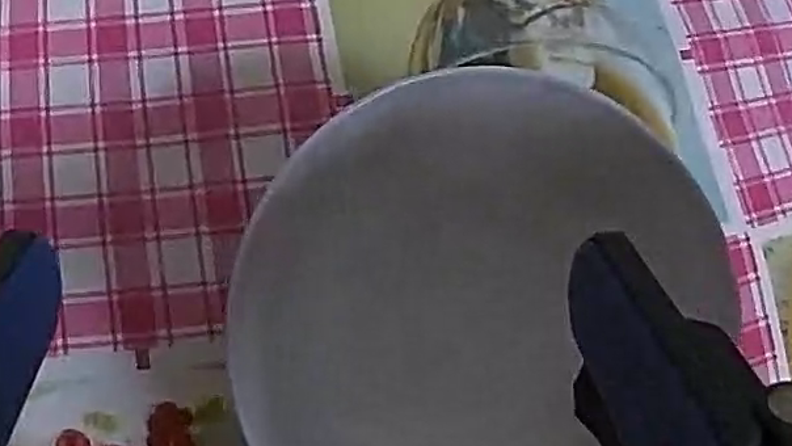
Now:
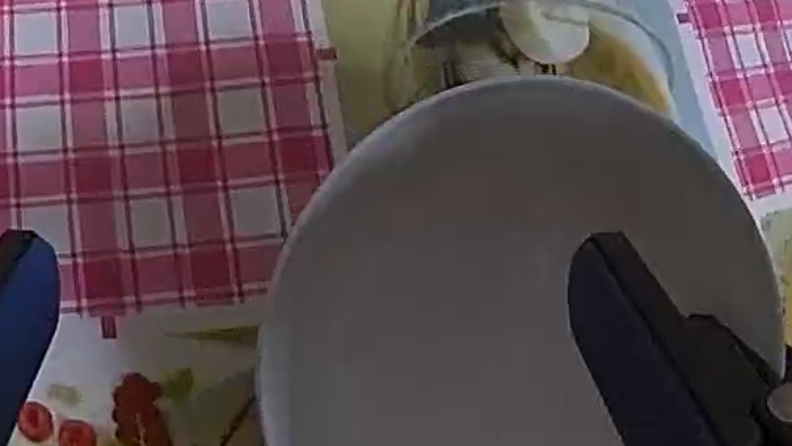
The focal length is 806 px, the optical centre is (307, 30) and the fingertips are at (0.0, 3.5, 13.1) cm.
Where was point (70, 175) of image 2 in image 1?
[104, 218]
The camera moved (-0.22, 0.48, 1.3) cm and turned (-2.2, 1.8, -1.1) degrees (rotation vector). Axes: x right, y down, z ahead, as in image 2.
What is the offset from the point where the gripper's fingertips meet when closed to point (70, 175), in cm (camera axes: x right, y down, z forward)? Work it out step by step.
In image 1: (104, 218)
Lens distortion: small
With the camera's turn undone = (104, 218) rotated by (2.2, -1.8, 1.1) degrees = (75, 183)
Parallax in y = 183 - 175 = 8 px, too small to triangulate
Depth: about 18.9 cm
Right of the camera: about -5.8 cm
Down from the camera: about 3.5 cm
Offset = (right, down, depth) - fingertips = (-5.8, 3.5, 18.9) - (0.0, 3.5, 13.1) = (-5.8, 0.0, 5.8) cm
Between the fingers? no
